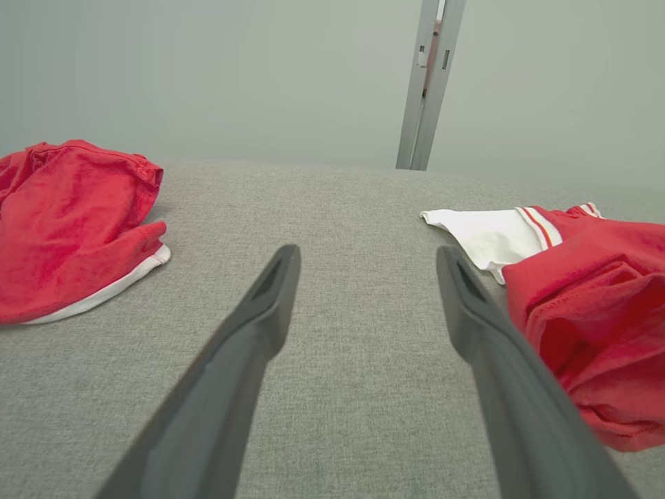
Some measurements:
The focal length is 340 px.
In this picture, how far from the camera is the spot at pixel (448, 212)?
It's roughly 34.3 cm from the lens.

I need to know if the spot at pixel (21, 106) is closer than 100 cm to the camera. Write 1 for yes and 0 for no.
1

When you look at this picture and think about how far things are from the camera, which would you say is nearer, the spot at pixel (16, 138) or the spot at pixel (282, 186)?
Looks like the spot at pixel (282, 186).

